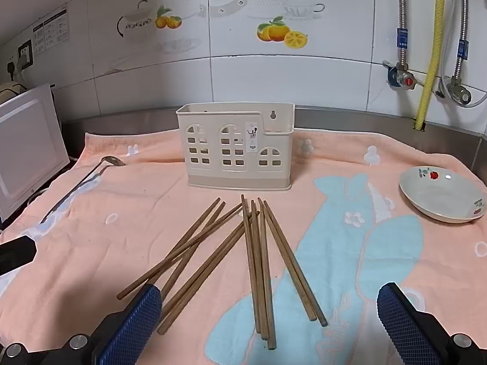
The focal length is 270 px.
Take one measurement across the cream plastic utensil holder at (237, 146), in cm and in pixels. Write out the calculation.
True span: about 15.5 cm
Edge pixels: (234, 189), (235, 102)
Span in pixels = sqrt((235 - 234)^2 + (189 - 102)^2) = 87 px
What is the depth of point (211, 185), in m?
0.47
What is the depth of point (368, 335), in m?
0.24
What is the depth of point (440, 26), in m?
0.33
